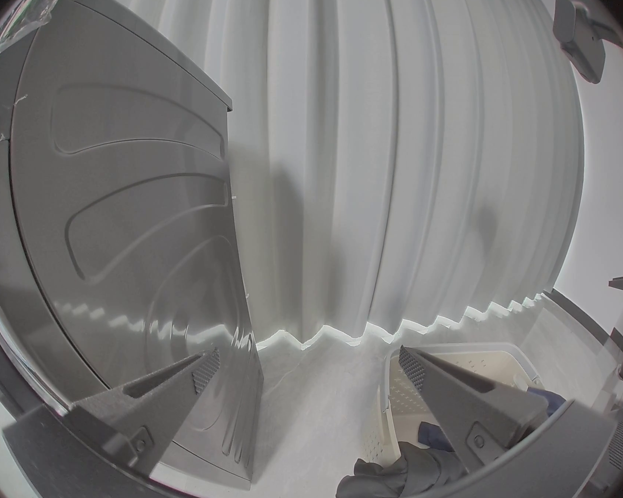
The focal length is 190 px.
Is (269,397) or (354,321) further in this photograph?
(354,321)

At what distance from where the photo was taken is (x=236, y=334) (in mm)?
364

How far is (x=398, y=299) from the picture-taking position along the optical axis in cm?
73.9

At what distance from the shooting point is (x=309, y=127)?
0.466 m

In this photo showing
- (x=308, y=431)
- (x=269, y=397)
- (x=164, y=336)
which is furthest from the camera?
(x=269, y=397)

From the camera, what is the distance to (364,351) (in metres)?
0.744

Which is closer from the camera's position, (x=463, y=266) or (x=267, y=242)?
(x=267, y=242)

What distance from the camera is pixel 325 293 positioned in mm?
749

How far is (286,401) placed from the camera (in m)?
0.535

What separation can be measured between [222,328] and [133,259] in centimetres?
22.2

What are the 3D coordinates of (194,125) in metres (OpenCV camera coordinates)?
(-0.153, -0.165, 0.202)

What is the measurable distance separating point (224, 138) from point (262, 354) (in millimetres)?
766

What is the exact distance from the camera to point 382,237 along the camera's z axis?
2.017ft

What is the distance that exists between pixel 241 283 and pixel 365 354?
24.04 inches

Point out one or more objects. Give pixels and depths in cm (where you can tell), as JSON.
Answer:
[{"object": "black garment", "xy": [394, 478]}, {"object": "basket", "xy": [460, 355], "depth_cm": 34.4}]

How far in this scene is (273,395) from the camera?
1.810 ft

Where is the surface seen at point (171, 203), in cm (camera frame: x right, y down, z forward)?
(-14.9, -5.0, 17.5)

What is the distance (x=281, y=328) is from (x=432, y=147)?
889 millimetres
